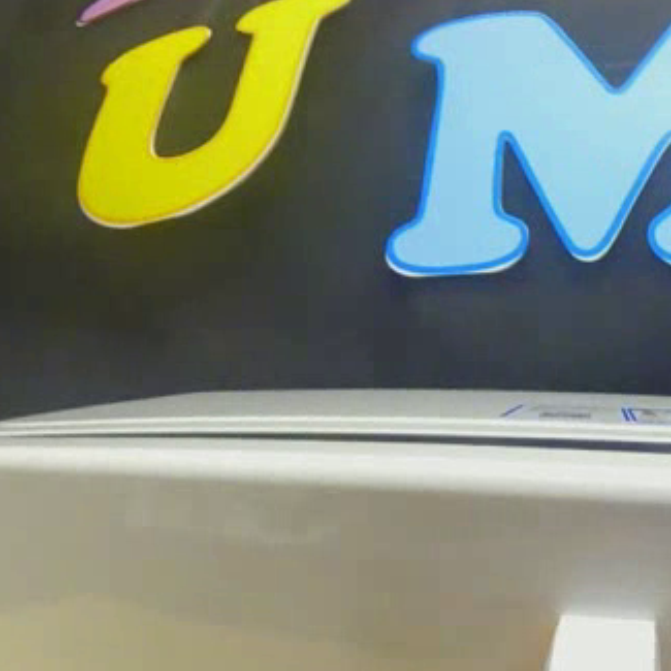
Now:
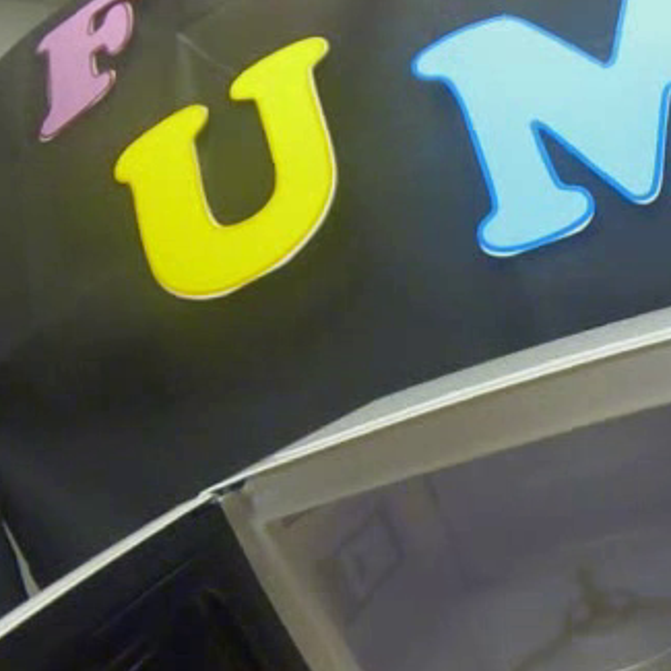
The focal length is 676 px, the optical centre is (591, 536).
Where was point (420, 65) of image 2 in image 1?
[424, 41]
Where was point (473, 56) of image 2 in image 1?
[481, 46]
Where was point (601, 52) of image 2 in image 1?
[616, 77]
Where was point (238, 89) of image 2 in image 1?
[247, 21]
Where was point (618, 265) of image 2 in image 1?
[528, 323]
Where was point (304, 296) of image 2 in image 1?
[194, 254]
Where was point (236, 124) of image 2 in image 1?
[224, 56]
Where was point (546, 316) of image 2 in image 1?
[419, 358]
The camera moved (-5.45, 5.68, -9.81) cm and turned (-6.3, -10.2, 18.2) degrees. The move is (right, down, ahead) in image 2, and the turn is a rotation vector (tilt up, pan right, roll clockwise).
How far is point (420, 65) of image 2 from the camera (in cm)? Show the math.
In image 1: (424, 41)
Lens distortion: too large to triangulate
Depth by eye ~ 49.2 cm
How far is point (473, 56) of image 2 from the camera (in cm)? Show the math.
In image 1: (481, 46)
Lens distortion: too large to triangulate
Depth by eye ~ 48.2 cm
